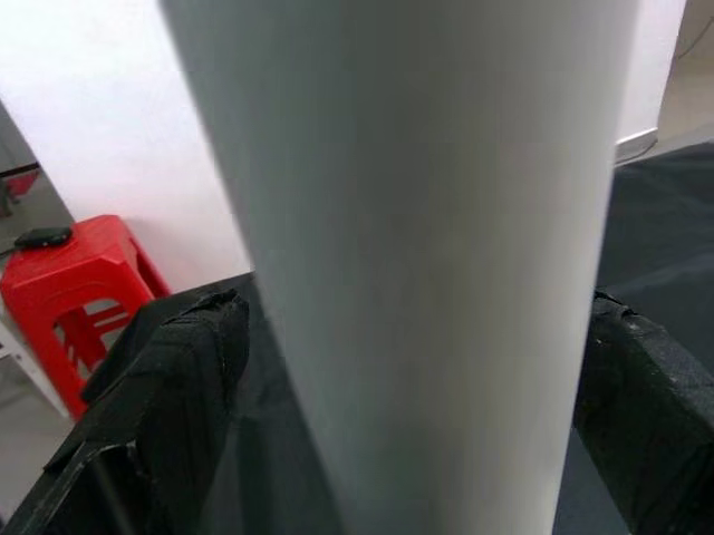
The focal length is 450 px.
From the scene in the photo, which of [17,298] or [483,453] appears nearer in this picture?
[483,453]

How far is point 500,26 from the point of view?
0.158 ft

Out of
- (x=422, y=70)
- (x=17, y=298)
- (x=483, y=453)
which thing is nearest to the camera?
(x=422, y=70)

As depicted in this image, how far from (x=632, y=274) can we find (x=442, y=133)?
38.8 cm

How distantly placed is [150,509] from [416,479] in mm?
40

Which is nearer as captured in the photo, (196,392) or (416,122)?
(416,122)

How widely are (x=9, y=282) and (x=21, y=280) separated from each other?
0.083 ft

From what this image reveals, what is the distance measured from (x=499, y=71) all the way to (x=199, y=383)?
2.61 inches

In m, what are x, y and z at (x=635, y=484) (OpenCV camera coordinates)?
(0.044, 0.035, 0.071)

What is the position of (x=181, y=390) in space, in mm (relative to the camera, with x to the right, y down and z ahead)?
(-28, 20, 72)

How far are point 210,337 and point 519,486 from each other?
0.200 feet

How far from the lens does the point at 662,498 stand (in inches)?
2.60

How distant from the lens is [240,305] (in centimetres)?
10.1

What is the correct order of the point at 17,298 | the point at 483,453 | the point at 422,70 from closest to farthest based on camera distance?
the point at 422,70
the point at 483,453
the point at 17,298

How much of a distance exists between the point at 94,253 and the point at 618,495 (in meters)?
1.13

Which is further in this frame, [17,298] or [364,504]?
[17,298]

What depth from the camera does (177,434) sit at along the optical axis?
0.231 ft

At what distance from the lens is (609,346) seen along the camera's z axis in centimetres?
7.7

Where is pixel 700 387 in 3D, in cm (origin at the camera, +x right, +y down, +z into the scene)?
(5.0, 1.8, 6.5)

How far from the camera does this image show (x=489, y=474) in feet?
0.24

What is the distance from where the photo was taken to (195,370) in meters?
0.08

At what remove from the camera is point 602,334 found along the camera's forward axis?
78 millimetres

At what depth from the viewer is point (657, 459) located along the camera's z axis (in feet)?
0.22
